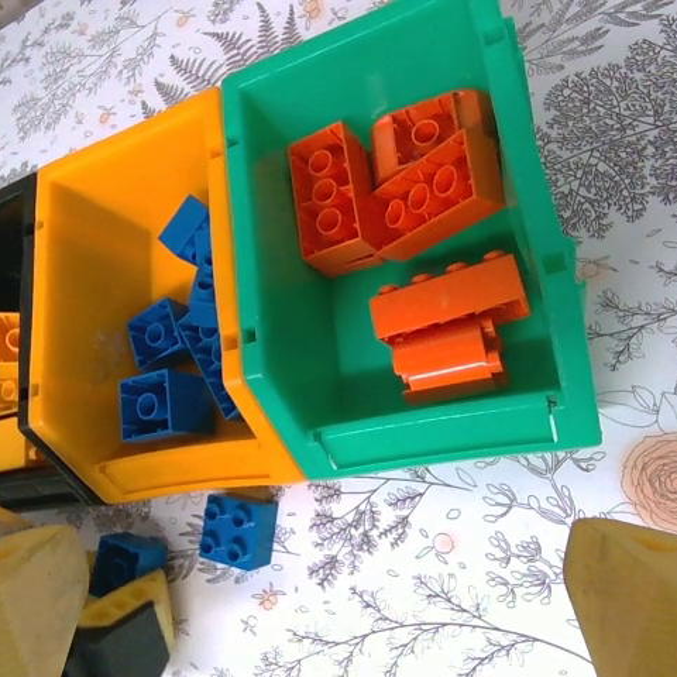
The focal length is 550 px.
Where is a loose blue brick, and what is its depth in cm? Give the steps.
Pixel: (237, 529)
Edge pixels: (203, 527), (274, 538)
Size in the image = sqrt((274 - 203)^2 + (538 - 527)^2) = 72 px
Actual size: about 3.6 cm
Distance = focal length * actual size / size in the image = 550 * 3.6 / 72 = 27.5 cm
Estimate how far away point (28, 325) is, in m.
0.275
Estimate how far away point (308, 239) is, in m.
0.262
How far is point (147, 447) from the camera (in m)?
0.285
